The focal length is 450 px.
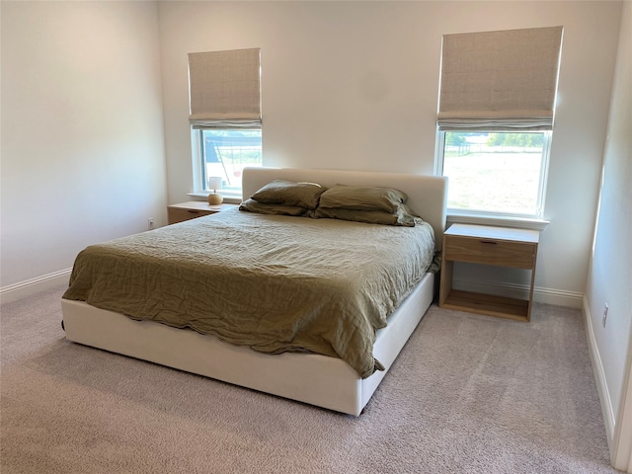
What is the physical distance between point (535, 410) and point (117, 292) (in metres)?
2.35

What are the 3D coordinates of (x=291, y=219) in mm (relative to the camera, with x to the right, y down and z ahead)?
(-197, -141, 3678)

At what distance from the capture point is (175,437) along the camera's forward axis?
2.00 metres

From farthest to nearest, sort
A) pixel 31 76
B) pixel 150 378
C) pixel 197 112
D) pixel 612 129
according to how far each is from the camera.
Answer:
pixel 197 112 > pixel 31 76 > pixel 612 129 > pixel 150 378

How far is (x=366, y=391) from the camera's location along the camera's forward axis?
2188mm

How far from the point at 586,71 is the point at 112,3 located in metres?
4.08

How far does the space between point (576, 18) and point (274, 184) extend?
2.64m

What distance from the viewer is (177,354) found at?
2512 millimetres

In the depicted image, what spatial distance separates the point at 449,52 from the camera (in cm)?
365

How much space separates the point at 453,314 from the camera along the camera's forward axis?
135 inches

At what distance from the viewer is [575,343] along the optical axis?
2.96 meters

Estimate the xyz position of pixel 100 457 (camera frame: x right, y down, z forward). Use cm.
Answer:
(-90, 92, 188)

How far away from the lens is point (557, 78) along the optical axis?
133 inches

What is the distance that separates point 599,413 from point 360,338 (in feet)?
4.14

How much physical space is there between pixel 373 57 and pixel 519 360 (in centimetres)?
270

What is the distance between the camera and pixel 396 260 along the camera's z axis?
8.86 ft

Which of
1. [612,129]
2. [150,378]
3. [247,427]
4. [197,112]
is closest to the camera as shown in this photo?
[247,427]

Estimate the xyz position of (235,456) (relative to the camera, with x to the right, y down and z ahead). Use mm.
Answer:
(-337, 919, 1887)

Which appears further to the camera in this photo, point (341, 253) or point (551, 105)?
point (551, 105)

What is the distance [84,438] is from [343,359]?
1.20 meters

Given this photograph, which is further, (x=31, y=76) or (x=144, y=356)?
(x=31, y=76)

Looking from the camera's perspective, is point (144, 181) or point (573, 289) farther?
point (144, 181)

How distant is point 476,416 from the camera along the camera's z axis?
7.13 ft
